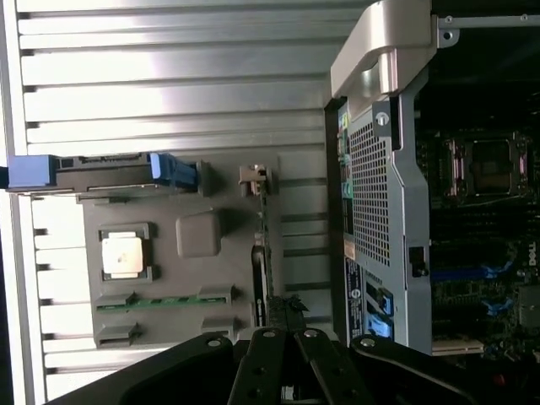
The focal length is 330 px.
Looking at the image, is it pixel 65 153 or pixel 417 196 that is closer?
pixel 417 196

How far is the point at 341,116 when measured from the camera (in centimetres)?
34.9

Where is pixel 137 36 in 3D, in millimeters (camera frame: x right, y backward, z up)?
(-148, -369, 190)

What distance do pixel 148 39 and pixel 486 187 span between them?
16.17 inches

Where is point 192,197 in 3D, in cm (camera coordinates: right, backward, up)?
(-8.5, -36.8, 0.9)

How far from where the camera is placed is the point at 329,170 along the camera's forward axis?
0.36m

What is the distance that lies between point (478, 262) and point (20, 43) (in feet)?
1.86

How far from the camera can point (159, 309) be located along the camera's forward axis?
0.37m

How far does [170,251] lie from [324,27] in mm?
305

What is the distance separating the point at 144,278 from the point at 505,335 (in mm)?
410

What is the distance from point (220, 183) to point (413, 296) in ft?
0.76

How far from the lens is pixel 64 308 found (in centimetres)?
37.6

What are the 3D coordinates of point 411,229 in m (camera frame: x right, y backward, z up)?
(0.091, -0.212, -0.015)

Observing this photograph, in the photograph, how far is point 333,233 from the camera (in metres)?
0.36

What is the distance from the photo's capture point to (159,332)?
372 millimetres

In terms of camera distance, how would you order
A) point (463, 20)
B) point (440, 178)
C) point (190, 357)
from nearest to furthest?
point (190, 357)
point (463, 20)
point (440, 178)

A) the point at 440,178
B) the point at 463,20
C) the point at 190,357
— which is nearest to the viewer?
the point at 190,357

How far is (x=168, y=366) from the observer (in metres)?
0.09

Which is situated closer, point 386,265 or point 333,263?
point 386,265

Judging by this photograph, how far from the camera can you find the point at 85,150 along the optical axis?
1.220ft

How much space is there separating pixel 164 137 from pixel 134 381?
1.077 feet

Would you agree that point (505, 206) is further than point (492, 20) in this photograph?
Yes

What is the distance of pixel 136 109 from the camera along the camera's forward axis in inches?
14.63
